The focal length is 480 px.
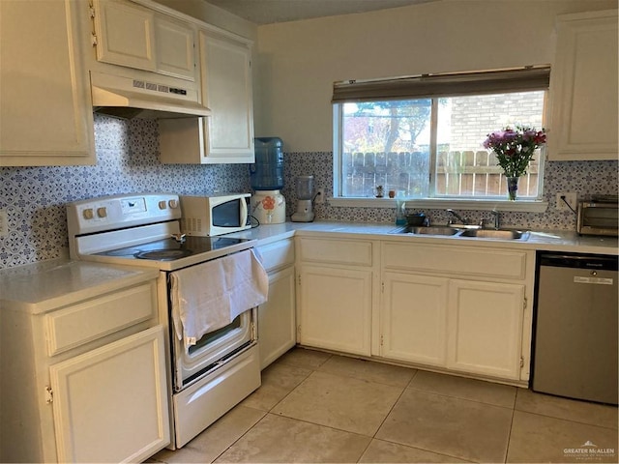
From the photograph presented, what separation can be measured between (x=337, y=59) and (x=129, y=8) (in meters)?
1.67

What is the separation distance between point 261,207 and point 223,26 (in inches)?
50.6

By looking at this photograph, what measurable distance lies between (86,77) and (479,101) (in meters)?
2.41

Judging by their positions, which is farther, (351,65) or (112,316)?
(351,65)

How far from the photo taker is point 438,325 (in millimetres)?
2893

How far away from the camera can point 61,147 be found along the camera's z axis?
1.99 meters

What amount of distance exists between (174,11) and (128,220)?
1123mm

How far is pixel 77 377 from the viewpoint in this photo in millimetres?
1736

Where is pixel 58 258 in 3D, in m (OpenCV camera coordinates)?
(-1.21, 0.13, 2.32)

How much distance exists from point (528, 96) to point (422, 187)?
90cm

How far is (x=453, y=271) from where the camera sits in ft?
9.21

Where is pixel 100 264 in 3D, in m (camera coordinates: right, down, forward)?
(-0.97, 0.15, 2.22)

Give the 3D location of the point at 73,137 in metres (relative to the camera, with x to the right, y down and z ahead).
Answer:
(-1.00, -0.40, 2.04)

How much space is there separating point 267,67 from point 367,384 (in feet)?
8.13

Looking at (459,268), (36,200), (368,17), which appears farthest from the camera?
(368,17)

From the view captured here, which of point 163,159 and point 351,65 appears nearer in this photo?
point 163,159

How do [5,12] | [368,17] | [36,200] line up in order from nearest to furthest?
1. [5,12]
2. [36,200]
3. [368,17]

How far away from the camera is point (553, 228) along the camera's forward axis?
3.07m

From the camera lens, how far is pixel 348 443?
2.28 meters

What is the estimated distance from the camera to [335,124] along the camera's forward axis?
3.63 metres

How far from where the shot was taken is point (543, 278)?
8.54ft

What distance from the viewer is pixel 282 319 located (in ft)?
10.3

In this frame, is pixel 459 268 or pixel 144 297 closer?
pixel 144 297
